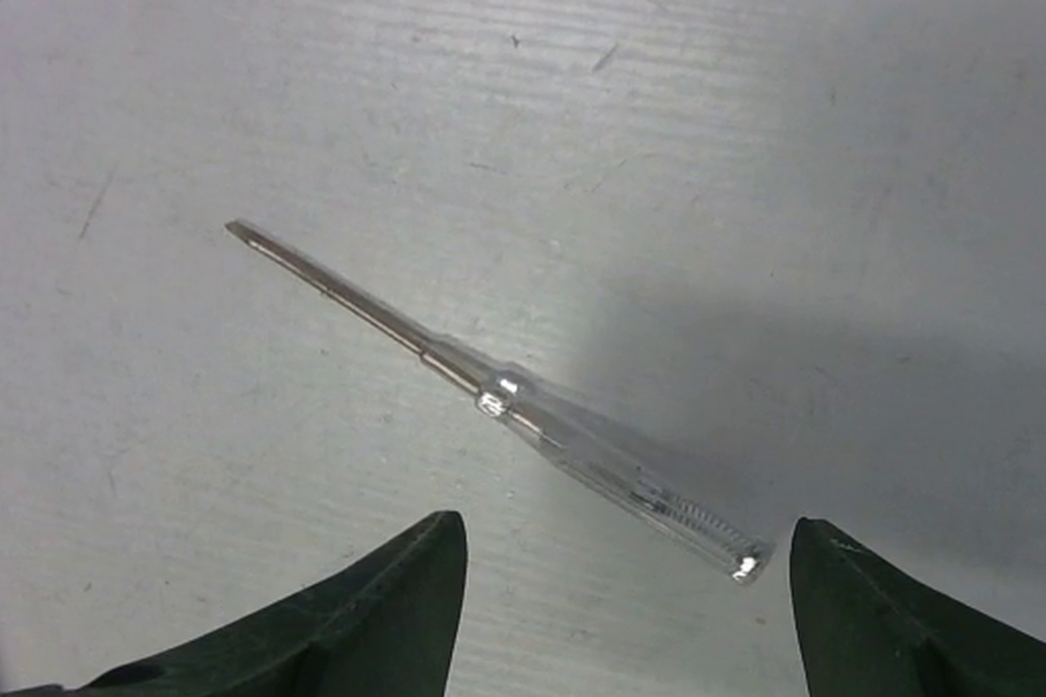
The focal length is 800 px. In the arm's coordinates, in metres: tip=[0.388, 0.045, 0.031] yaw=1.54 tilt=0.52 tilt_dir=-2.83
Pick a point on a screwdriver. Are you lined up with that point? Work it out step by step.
Screwdriver: at (507, 392)
Going straight down, the gripper lands at: (650, 474)
Error right in the picture ≈ -0.032 m
Error up in the picture ≈ 0.017 m
Picture right, in the arm's axes = (cos(yaw), sin(yaw)) = (cos(1.54), sin(1.54)) = (0.031, 1.000)
Picture up, in the arm's axes = (-sin(yaw), cos(yaw)) = (-1.000, 0.031)
Move = error right × picture right + error up × picture up = -0.032 × (0.031, 1.000) + 0.017 × (-1.000, 0.031) = (-0.018, -0.031) m
New position = tip + move = (0.388, 0.045) + (-0.018, -0.031) = (0.370, 0.014) m
Distance to move = √((-0.018)² + (-0.031)²) = 0.036 m
Lined up (within 0.02 m)? 0.036 ≥ 0.02, so no
